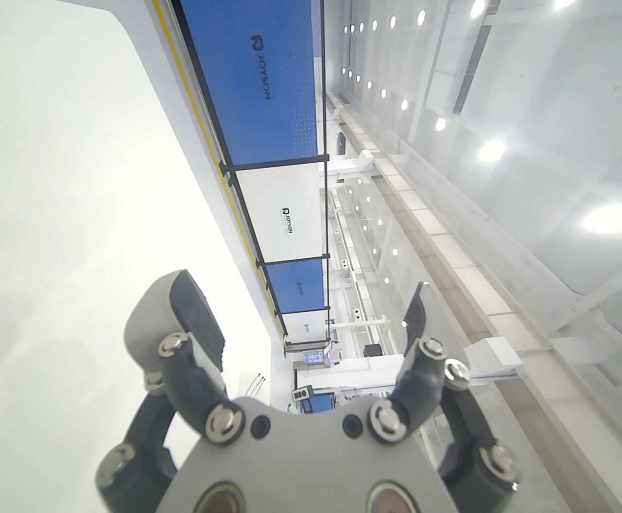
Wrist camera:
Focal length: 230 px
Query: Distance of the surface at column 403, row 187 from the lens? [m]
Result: 4.6m.
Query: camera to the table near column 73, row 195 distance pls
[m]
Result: 0.2m.
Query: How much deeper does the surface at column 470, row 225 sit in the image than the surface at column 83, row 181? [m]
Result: 3.2m.
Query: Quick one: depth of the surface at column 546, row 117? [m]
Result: 2.0m.
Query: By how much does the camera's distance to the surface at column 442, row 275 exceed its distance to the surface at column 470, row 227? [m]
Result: 0.6m.
